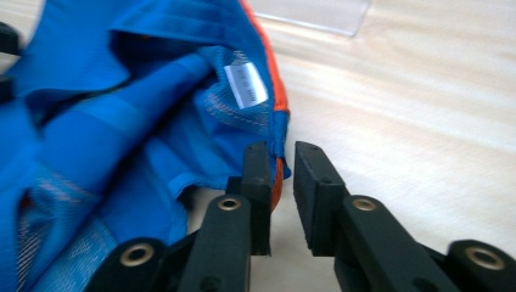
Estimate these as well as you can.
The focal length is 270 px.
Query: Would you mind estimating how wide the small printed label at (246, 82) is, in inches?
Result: 0.7 in
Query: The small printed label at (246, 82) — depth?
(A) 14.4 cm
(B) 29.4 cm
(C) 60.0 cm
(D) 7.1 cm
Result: (A) 14.4 cm
